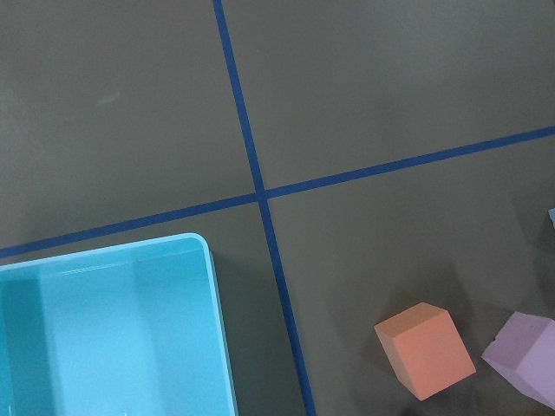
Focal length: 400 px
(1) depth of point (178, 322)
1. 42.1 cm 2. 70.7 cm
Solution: 1.
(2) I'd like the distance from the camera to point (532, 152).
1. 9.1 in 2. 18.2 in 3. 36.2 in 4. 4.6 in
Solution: 2.
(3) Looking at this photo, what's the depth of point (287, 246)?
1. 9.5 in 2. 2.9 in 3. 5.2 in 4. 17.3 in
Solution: 4.
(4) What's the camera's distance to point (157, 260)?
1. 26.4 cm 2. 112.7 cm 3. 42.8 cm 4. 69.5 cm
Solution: 3.
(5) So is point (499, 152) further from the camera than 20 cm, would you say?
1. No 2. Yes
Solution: 2.
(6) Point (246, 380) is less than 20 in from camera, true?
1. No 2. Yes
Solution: 2.
